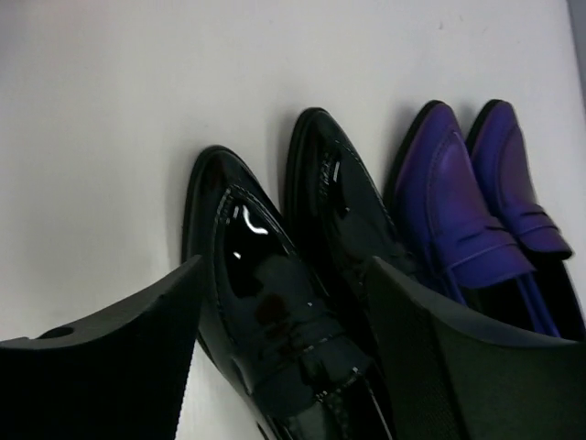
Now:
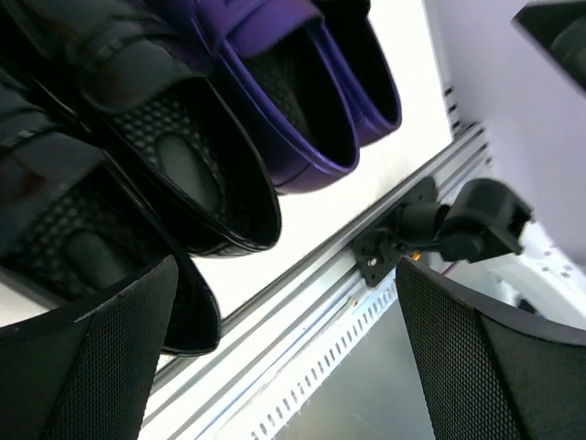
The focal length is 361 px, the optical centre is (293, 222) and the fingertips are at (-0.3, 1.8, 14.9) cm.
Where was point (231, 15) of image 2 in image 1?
[459, 254]
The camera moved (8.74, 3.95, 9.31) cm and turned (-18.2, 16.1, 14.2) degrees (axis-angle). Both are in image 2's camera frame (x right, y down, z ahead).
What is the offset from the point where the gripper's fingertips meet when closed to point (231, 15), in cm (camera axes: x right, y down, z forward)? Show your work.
Same point in image 1: (459, 254)
Lens distortion: small
Corrected for the turn = (459, 254) rotated by (18.2, -16.1, -14.2) degrees = (340, 112)
Parallax in x = 340 − 231 = 109 px
Pixels from centre = 340 − 293 = 47 px
Depth = (focal length × move right − pixels from centre × move ahead) ÷ parallax = (361 × 8.74 − 47 × 9.31) ÷ 109 = (3155.14 − 437.57) ÷ 109 = 2717.57 ÷ 109 = 24.9 cm
Right of the camera ≈ -4.4 cm
Down from the camera ≈ -14.4 cm
Offset = (right, down, depth) − fingertips = (-4.4, -14.4, 24.9) − (-0.3, 1.8, 14.9) = (-4.1, -16.2, 10.0) cm
Would closing now pinch that exact spot? no
